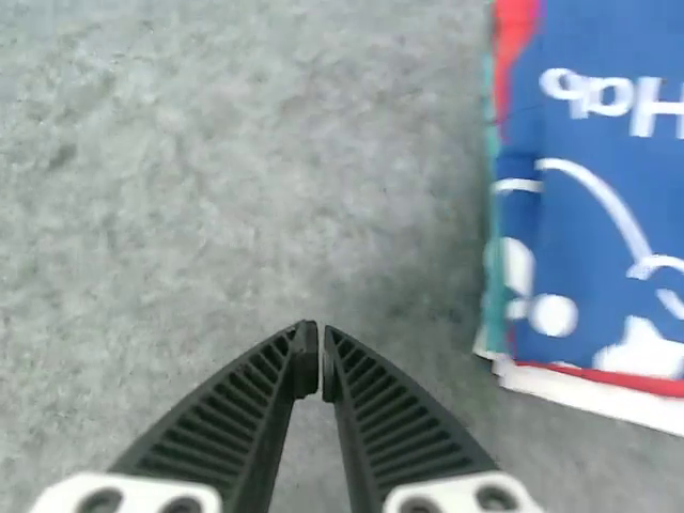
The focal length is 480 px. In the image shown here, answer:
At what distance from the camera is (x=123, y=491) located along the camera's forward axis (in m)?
0.071

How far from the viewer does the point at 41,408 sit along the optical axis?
0.571 feet

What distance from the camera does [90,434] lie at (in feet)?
0.572

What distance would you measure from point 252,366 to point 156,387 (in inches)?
3.64

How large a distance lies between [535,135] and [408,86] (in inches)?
3.43

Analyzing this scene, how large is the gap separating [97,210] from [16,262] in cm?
3.5

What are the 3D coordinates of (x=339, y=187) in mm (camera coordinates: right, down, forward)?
(-6, -31, 217)

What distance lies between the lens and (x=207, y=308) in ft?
0.634

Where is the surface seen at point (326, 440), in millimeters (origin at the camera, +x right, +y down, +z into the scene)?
(-10, 71, 187)

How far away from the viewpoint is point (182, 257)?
197mm

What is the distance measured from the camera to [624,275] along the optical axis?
143 mm

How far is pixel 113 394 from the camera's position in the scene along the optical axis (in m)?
0.179

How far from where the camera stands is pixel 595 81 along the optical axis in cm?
16.7

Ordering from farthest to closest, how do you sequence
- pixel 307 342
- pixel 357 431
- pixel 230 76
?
1. pixel 230 76
2. pixel 307 342
3. pixel 357 431

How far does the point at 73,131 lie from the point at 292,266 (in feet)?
0.357

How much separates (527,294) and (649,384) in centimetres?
5.6

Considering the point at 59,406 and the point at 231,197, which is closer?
the point at 59,406

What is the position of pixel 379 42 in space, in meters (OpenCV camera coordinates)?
(0.014, -0.107, 0.241)

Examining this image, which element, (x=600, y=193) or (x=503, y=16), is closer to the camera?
(x=600, y=193)

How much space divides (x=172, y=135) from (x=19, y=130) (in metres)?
0.061

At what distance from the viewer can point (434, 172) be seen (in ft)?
0.743

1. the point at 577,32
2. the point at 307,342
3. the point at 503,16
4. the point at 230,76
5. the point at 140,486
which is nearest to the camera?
the point at 140,486

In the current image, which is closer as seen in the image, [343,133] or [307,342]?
[307,342]
